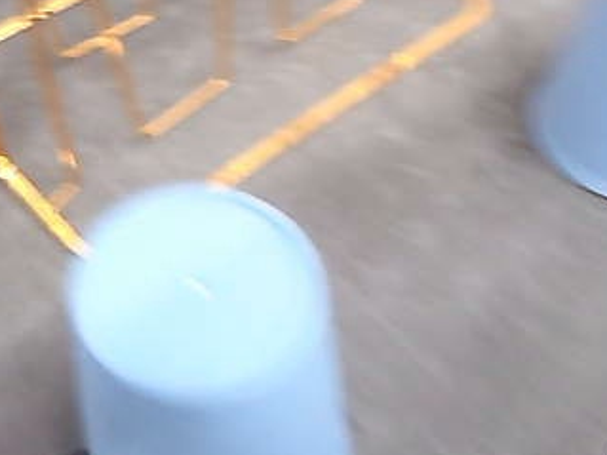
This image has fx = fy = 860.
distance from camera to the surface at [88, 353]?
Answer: about 19.1 cm
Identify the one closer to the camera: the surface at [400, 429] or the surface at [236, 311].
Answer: the surface at [236, 311]
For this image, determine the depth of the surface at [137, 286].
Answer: about 19.8 cm
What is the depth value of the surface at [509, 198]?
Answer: about 35.6 cm
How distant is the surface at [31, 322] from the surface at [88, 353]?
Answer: about 13.7 cm
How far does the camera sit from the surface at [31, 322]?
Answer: about 31.7 cm
